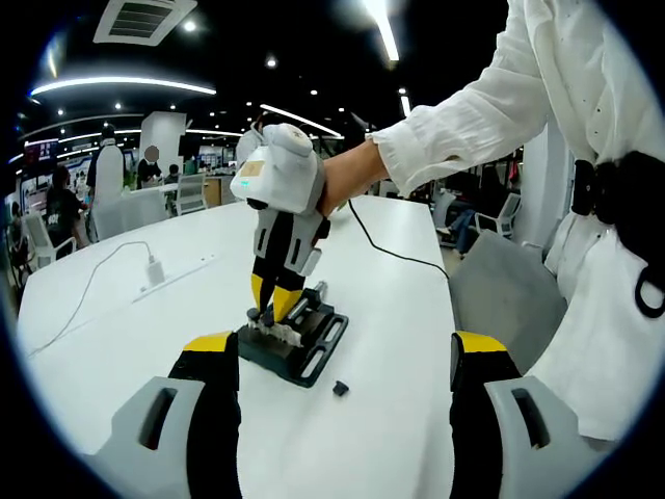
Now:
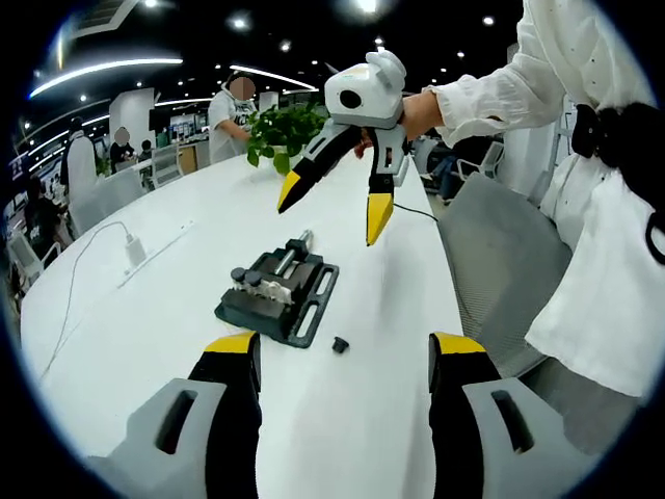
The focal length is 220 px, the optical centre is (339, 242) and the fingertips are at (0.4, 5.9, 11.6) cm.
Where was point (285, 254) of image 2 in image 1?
[299, 301]
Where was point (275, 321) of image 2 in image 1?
[283, 361]
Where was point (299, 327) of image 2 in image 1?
[305, 369]
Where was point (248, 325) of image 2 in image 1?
[258, 361]
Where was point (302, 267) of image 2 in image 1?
[314, 315]
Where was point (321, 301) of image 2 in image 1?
[328, 348]
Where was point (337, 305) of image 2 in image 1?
[342, 352]
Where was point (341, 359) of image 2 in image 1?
[341, 401]
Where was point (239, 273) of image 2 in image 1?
[254, 313]
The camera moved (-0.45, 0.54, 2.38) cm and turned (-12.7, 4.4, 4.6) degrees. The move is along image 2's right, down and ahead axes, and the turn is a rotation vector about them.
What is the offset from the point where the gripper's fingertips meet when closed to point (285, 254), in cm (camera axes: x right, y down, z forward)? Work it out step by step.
Match in image 1: (299, 301)
Lens distortion: small
With the camera's turn undone = (299, 301) rotated by (12.7, -4.4, -4.6) degrees = (286, 255)
Shift in x = 286 − 285 = 1 px, too small to triangulate
Depth by eye ≈ 32.4 cm
Right of the camera ≈ -8.1 cm
Down from the camera ≈ 1.7 cm
Offset = (right, down, depth) − fingertips = (-8.1, 1.7, 32.4) − (0.4, 5.9, 11.6) = (-8.5, -4.2, 20.8) cm
Between the fingers? no
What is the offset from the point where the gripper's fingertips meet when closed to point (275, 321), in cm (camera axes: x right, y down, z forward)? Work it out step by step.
Match in image 1: (283, 361)
Lens distortion: too large to triangulate
Depth by eye ≈ 20.8 cm
Right of the camera ≈ -6.5 cm
Down from the camera ≈ 8.1 cm
Offset = (right, down, depth) − fingertips = (-6.5, 8.1, 20.8) − (0.4, 5.9, 11.6) = (-6.9, 2.2, 9.2) cm
Between the fingers? no
